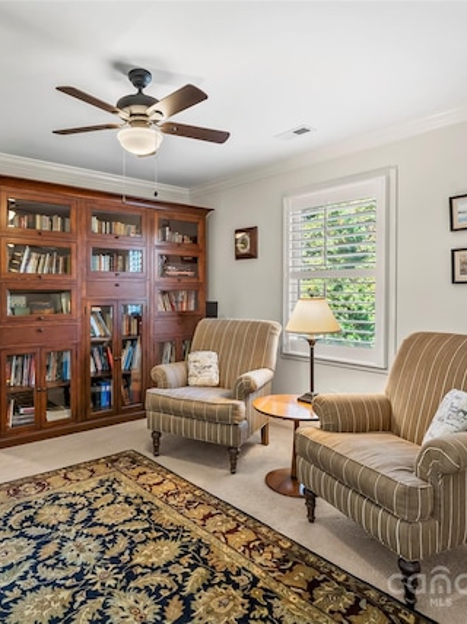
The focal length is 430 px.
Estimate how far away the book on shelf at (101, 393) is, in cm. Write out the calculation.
Opposite edges: (101, 380), (101, 410)
Real size ≈ 29.0 cm
Apparent size = 410 - 380 = 30 px
Distance = focal length * real size / apparent size = 430 * 29.0 / 30 = 415.7 cm
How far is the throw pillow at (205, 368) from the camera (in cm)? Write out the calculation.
Opposite edges: (203, 350), (203, 386)
Real size ≈ 31.0 cm
Apparent size = 386 - 350 = 36 px
Distance = focal length * real size / apparent size = 430 * 31.0 / 36 = 370.3 cm
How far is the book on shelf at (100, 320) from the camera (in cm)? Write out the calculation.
Opposite edges: (100, 307), (101, 337)
Real size ≈ 29.3 cm
Apparent size = sqrt((101 - 100)^2 + (337 - 307)^2) = 30 px
Distance = focal length * real size / apparent size = 430 * 29.3 / 30 = 420.0 cm
